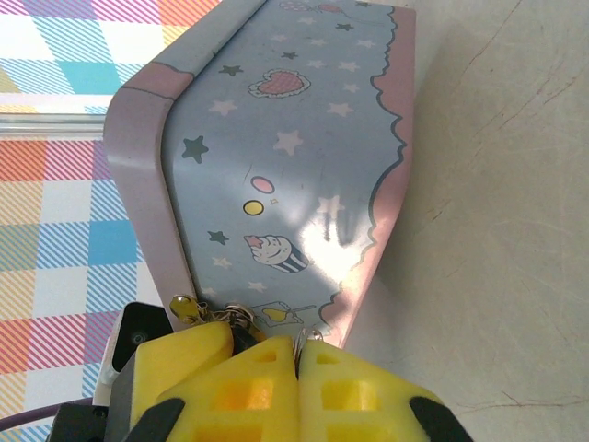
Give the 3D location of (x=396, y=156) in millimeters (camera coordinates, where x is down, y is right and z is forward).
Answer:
(-15, 24, 83)

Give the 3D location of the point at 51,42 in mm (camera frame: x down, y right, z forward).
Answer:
(-271, -360, 541)

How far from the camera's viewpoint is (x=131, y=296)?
677mm

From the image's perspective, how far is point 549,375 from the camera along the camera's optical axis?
0.378 feet

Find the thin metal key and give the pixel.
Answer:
(305, 338)

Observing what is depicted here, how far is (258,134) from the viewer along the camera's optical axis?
86mm

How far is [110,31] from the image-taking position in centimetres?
53.2

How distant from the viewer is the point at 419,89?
0.179 meters

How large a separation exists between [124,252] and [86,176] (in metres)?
0.179

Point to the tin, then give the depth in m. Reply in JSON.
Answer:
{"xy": [294, 166], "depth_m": 0.083}

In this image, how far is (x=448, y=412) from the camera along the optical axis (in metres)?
0.060

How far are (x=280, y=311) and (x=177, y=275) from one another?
0.120 ft

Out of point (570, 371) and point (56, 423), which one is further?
point (56, 423)

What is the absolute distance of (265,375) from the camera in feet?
0.236

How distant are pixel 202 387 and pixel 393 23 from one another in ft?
0.440

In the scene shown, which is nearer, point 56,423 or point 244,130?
point 244,130

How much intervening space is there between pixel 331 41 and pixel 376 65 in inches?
0.76

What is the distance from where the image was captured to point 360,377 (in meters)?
0.071

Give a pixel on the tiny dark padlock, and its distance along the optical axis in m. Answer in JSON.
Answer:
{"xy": [236, 331], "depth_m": 0.129}

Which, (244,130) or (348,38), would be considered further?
(348,38)
